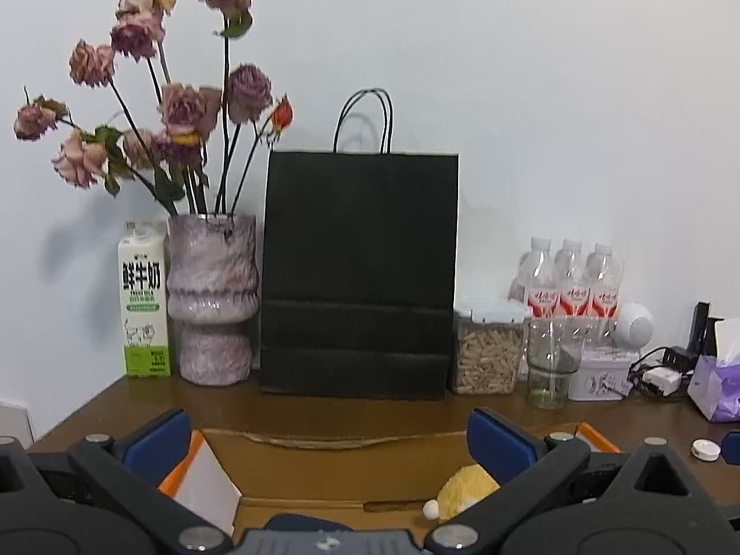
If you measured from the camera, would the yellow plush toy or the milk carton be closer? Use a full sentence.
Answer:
Between the milk carton and the yellow plush toy, the nearer to the camera turns out to be the yellow plush toy.
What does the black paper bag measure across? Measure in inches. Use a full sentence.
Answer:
Edge to edge, the black paper bag spans 10.0 inches.
